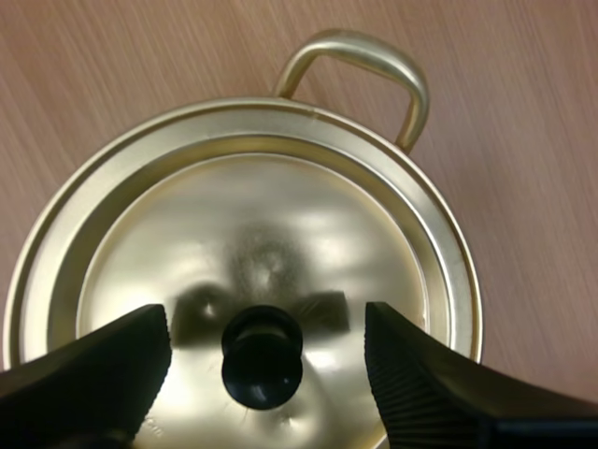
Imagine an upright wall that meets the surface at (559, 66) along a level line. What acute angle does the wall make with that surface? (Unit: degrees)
About 90°
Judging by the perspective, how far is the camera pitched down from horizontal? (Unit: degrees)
About 86°
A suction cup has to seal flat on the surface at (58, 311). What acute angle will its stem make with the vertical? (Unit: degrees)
About 54°
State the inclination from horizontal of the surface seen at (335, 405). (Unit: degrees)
About 3°
